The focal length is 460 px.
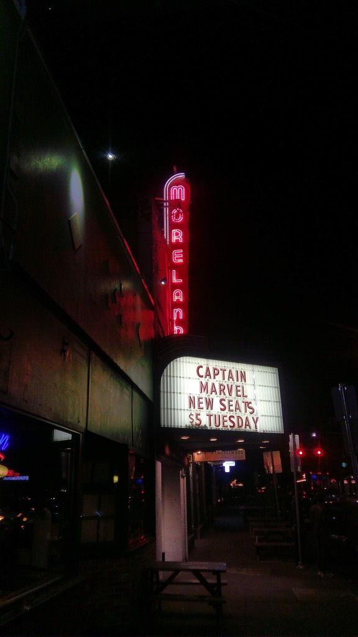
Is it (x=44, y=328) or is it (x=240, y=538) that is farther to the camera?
(x=240, y=538)

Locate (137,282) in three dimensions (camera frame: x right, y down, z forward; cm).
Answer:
(-82, -71, 911)

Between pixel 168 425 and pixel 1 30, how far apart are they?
28.1 feet

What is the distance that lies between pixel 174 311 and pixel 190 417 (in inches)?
140

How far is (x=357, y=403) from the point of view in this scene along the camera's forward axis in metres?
8.74

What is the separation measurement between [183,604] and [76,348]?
602 centimetres

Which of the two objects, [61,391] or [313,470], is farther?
[313,470]

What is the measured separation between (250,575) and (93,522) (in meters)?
6.14

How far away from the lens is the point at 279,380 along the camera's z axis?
42.5 ft

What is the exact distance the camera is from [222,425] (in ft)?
38.4

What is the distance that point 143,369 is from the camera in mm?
9523

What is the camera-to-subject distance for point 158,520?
9.99 m

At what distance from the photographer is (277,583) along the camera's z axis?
1027 cm

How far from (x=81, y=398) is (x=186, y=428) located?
5889 millimetres

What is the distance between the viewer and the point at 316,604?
27.9 feet

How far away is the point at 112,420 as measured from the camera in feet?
22.5

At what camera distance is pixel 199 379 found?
11.7 metres

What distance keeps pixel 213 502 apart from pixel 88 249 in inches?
1103

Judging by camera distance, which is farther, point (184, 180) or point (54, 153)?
point (184, 180)

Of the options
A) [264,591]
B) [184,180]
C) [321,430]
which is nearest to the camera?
[264,591]

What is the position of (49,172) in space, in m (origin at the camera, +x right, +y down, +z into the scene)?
(-1.30, -1.47, 4.63)

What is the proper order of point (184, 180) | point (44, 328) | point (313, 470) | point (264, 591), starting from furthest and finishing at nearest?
point (313, 470)
point (184, 180)
point (264, 591)
point (44, 328)

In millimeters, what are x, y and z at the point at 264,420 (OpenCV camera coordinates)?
(2310, 2763, 12461)
